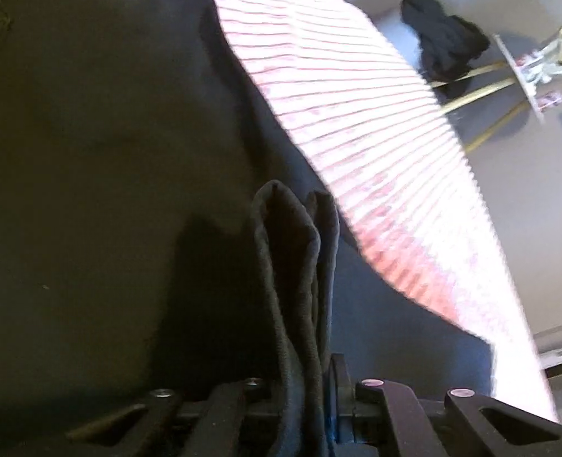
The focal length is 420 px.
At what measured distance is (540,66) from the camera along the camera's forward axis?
4.862ft

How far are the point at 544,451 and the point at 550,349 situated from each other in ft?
6.632

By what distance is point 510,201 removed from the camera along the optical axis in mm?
1874

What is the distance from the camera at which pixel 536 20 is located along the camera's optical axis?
5.759ft

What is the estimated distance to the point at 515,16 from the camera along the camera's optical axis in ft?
6.007

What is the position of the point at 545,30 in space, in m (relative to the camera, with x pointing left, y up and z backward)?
(-1.358, 1.092, -1.729)

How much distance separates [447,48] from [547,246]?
3.543 feet

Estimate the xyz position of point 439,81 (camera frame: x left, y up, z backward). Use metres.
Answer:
(-0.763, 0.738, -1.888)

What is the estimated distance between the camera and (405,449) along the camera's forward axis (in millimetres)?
69

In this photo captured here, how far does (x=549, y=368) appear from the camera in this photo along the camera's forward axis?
147.9 cm

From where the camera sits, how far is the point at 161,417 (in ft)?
0.278

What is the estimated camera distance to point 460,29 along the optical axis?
181.8cm

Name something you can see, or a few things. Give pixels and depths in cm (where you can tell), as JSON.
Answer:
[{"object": "pink ribbed bed cover", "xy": [364, 123]}, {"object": "dark garment", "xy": [442, 34], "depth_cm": 179.4}, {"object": "dark pants", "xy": [47, 156]}, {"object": "small white side table", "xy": [519, 79], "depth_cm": 147.4}]
